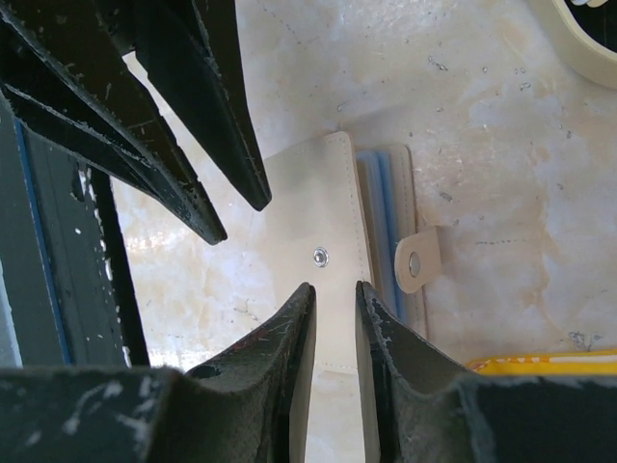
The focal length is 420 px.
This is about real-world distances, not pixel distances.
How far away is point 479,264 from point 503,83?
0.083 metres

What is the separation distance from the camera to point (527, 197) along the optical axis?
0.583ft

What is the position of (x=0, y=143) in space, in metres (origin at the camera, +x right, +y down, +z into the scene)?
(-0.237, -0.068, 0.343)

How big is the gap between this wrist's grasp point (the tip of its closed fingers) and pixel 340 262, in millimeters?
36

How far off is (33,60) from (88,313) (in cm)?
23.2

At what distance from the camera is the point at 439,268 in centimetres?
19.7

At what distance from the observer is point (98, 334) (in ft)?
1.042

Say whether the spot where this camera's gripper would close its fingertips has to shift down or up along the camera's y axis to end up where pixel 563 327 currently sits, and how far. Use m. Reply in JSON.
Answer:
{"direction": "down", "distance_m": 0.021}

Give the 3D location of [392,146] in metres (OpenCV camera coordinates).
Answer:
(0.042, -0.042, 0.203)

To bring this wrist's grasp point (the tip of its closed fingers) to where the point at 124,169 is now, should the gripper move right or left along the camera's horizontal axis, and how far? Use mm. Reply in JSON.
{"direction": "left", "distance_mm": 76}

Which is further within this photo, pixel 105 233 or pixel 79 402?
pixel 105 233

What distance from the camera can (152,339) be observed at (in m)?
0.295

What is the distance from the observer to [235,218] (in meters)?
0.253

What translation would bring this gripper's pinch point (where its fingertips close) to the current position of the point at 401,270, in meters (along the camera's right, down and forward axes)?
(0.029, -0.006, 0.020)

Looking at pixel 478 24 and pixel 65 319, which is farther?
pixel 65 319

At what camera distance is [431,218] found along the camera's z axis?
0.199 meters

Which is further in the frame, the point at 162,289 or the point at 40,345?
the point at 40,345

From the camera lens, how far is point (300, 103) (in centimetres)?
22.7

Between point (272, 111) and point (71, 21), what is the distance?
139 millimetres

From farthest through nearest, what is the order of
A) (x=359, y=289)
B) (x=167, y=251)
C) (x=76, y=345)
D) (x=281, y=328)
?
(x=76, y=345), (x=167, y=251), (x=359, y=289), (x=281, y=328)

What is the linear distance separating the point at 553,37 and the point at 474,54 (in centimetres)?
3.3

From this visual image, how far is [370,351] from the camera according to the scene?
0.085 m

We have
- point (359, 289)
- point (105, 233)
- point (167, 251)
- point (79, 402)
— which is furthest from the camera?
point (105, 233)

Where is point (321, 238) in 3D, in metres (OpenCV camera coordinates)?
(0.006, 0.003, 0.189)

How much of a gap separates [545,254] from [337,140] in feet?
0.343

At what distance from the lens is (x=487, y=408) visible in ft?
0.101

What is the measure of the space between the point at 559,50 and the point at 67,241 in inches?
13.17
